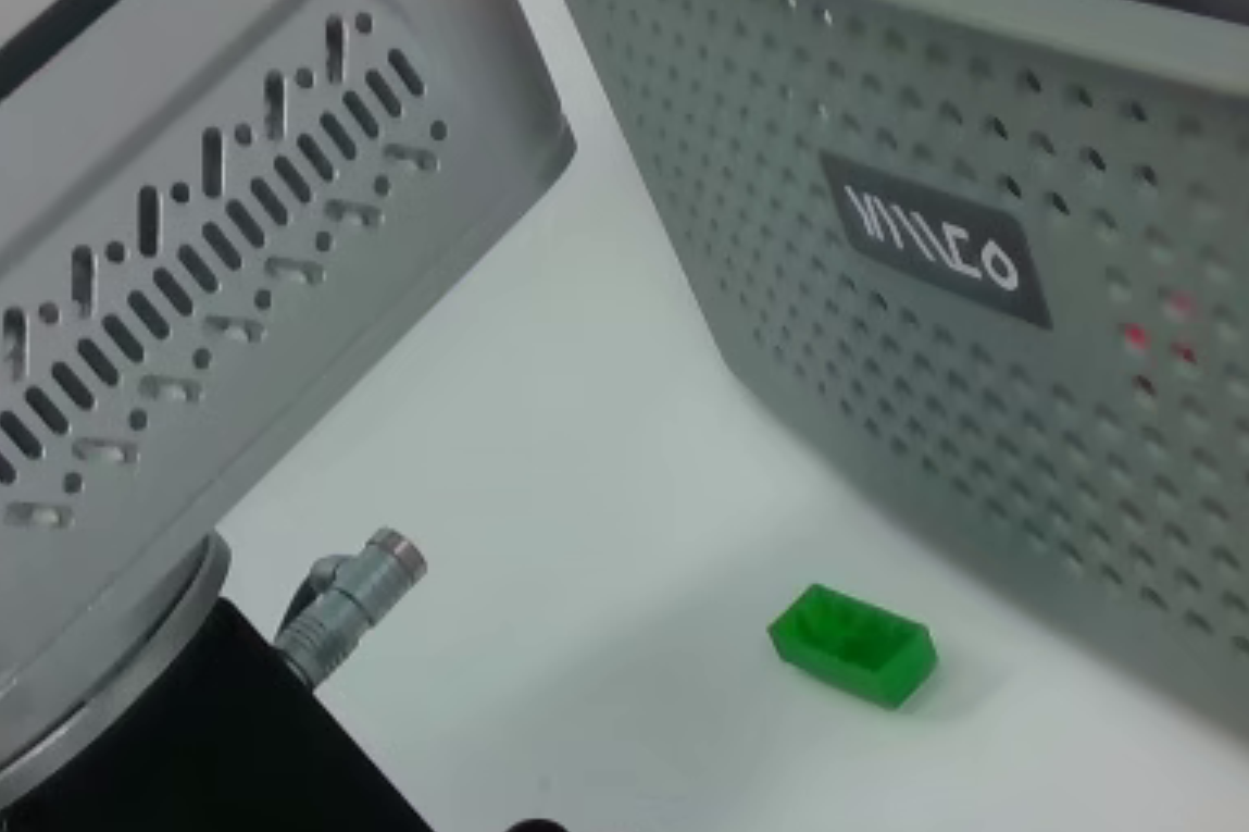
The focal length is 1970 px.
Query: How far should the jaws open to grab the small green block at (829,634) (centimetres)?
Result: My estimate is 1.8 centimetres.
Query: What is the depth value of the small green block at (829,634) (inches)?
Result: Roughly 15.8 inches.
